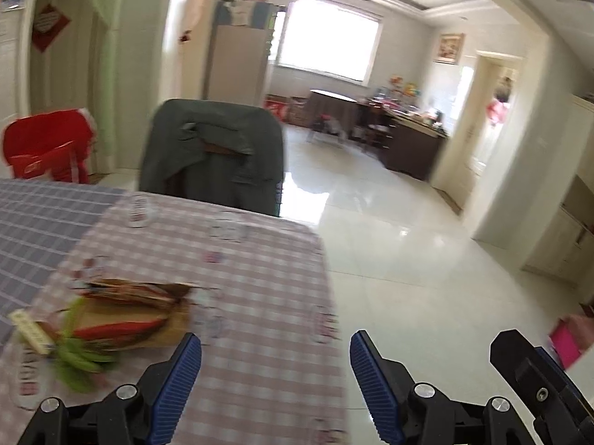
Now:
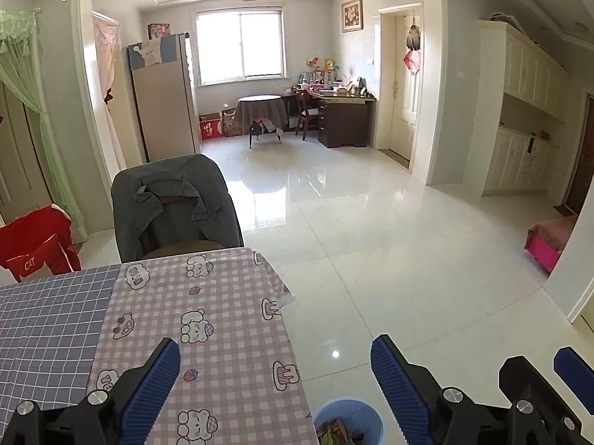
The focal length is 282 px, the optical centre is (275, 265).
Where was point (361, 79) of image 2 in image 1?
[438, 113]
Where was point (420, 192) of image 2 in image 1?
[464, 243]
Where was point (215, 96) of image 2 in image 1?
[288, 80]
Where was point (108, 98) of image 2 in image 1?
[184, 39]
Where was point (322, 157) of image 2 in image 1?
[377, 175]
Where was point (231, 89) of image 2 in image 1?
[307, 79]
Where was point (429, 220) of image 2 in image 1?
[467, 274]
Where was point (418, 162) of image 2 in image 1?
[472, 213]
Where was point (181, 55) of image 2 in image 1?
[269, 26]
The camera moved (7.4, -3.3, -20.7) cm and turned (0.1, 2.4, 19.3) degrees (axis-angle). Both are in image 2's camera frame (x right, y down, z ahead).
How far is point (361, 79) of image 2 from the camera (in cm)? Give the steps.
Match in image 1: (438, 113)
Lens distortion: too large to triangulate
Depth ~ 338.4 cm
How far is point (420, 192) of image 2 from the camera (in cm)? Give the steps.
Match in image 1: (464, 243)
Lens distortion: too large to triangulate
Depth ~ 249.2 cm
